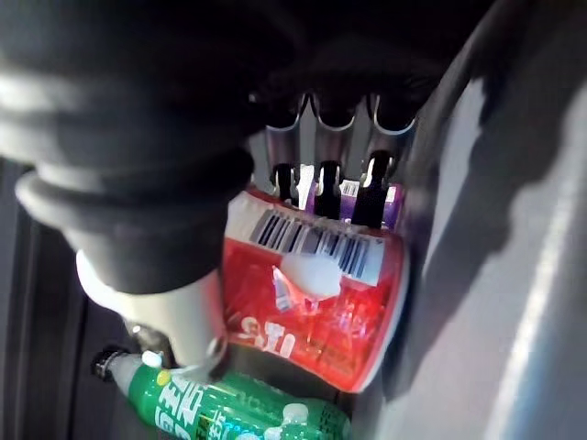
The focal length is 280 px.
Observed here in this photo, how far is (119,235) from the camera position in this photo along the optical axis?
0.172 feet

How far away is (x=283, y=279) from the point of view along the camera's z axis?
0.092 m

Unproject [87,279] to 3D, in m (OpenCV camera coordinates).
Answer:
(-0.048, 0.012, 0.067)

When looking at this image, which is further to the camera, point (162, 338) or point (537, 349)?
point (162, 338)

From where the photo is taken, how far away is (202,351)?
0.085 metres

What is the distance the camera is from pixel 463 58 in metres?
0.085

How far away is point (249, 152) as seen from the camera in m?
0.061

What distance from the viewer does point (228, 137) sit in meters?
0.050

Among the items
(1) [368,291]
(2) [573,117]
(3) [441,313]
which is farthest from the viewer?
(1) [368,291]

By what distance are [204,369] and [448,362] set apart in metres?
0.071

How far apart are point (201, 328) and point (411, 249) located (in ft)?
0.249

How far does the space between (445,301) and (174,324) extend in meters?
0.067

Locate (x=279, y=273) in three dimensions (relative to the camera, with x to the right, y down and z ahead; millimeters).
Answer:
(-2, 14, 93)

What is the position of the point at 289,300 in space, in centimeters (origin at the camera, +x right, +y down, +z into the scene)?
(0.1, 2.3, 9.1)

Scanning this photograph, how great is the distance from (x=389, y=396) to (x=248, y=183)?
8.9cm

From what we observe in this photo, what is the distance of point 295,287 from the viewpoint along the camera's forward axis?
0.298 feet

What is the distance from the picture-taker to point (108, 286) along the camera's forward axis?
0.066 metres

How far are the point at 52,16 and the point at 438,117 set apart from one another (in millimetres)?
112

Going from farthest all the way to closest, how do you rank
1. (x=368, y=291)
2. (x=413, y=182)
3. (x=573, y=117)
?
(x=413, y=182), (x=368, y=291), (x=573, y=117)

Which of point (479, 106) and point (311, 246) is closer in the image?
point (479, 106)

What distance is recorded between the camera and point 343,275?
3.56 inches

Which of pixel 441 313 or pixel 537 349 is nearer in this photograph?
pixel 537 349

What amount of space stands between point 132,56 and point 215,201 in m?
0.026
